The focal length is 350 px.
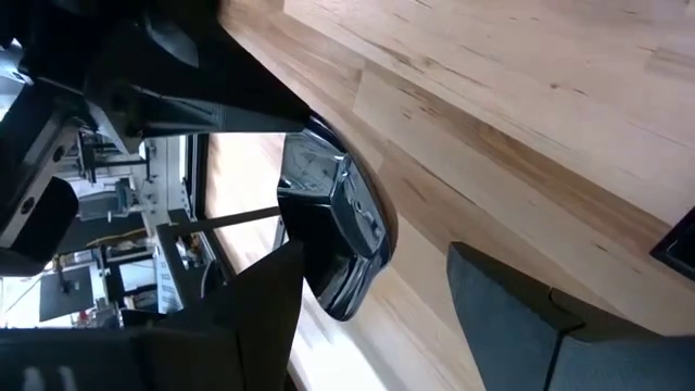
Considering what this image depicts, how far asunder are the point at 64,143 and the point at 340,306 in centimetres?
12.1

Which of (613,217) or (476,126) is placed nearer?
(613,217)

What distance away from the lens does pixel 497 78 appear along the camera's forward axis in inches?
7.37

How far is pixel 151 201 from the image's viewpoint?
466.8 centimetres

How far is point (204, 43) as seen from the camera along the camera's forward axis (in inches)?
5.48

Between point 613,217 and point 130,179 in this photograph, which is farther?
point 130,179

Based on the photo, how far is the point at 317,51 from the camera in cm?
31.5

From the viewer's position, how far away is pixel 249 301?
66mm

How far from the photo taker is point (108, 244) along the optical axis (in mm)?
3864

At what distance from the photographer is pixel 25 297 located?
11.422 ft

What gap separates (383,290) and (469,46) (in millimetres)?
190

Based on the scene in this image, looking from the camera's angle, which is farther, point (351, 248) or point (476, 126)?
point (476, 126)

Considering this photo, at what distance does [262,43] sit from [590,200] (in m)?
0.367

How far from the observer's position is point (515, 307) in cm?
7.2

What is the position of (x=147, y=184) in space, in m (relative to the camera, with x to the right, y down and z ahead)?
(-2.727, -0.201, 4.690)

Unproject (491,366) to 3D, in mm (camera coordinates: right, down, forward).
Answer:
(33, 39, 82)

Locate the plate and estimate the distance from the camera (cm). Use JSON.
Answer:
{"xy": [337, 235], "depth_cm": 14.9}

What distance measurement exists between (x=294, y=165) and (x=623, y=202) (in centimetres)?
14.6
